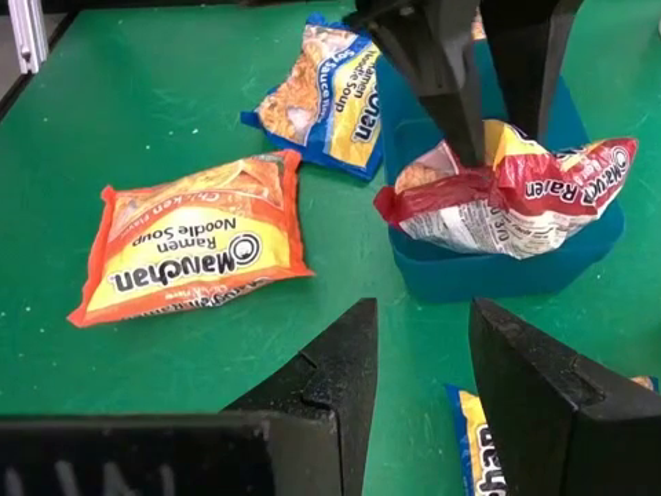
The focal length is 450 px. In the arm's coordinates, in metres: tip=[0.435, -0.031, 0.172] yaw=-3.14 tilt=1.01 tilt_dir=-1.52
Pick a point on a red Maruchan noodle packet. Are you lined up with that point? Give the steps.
Red Maruchan noodle packet: pixel (532, 194)
Going straight down, the gripper lands at: (433, 467)
Gap right in the picture: about 0.045 m
Gap up in the picture: about 0.082 m
Picture right, in the arm's axes = (cos(yaw), sin(yaw)) = (cos(-3.14), sin(-3.14)) = (-1.000, -0.002)
Picture up, in the arm's axes = (-sin(yaw), cos(yaw)) = (0.002, -1.000)
Move = gap right * picture right + gap up * picture up = 0.045 * (-1.000, -0.002) + 0.082 * (0.002, -1.000) = (-0.045, -0.082) m
Goal = tip + move = (0.435, -0.031) + (-0.045, -0.082) = (0.390, -0.113) m
Distance to move = sqrt((-0.045)^2 + (-0.082)^2) = 0.094 m
Lined up (within 0.02 m)? 0.094 >= 0.02, so no
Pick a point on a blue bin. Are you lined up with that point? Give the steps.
Blue bin: pixel (504, 269)
Going straight down, the gripper lands at: (433, 467)
Gap right in the picture: about 0.045 m
Gap up in the picture: about 0.094 m
Picture right, in the arm's axes = (cos(yaw), sin(yaw)) = (cos(-3.14), sin(-3.14)) = (-1.000, -0.002)
Picture up, in the arm's axes = (-sin(yaw), cos(yaw)) = (0.002, -1.000)
Move = gap right * picture right + gap up * picture up = 0.045 * (-1.000, -0.002) + 0.094 * (0.002, -1.000) = (-0.045, -0.094) m
Goal = tip + move = (0.435, -0.031) + (-0.045, -0.094) = (0.390, -0.125) m
Distance to move = sqrt((-0.045)^2 + (-0.094)^2) = 0.104 m
Lined up (within 0.02 m)? 0.104 >= 0.02, so no
